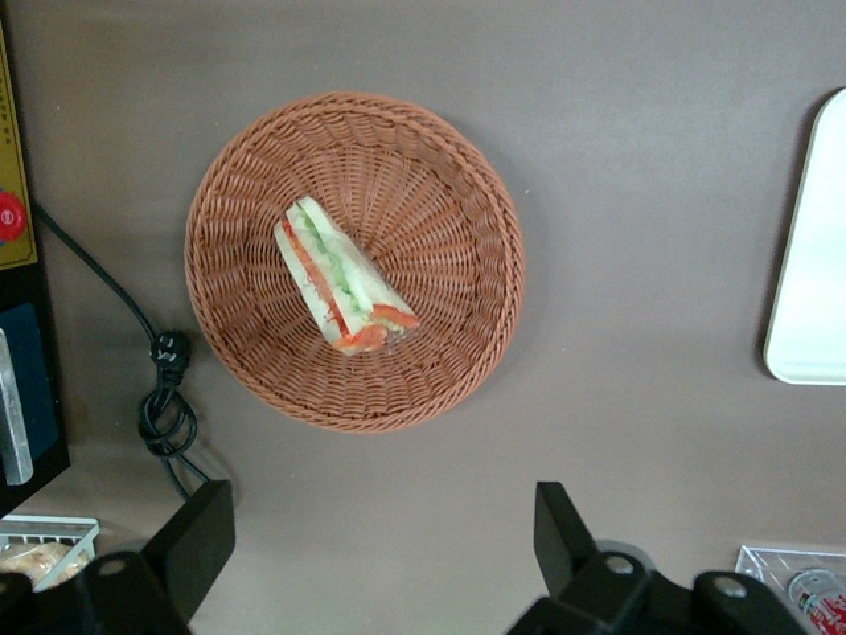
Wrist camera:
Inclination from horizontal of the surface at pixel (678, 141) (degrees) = 0°
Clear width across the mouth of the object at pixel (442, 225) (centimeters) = 27.4 centimetres
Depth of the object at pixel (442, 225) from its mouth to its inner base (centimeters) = 4.4 centimetres
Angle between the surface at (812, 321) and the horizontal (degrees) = 1°
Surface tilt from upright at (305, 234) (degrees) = 48°
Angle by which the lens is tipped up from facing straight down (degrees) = 16°
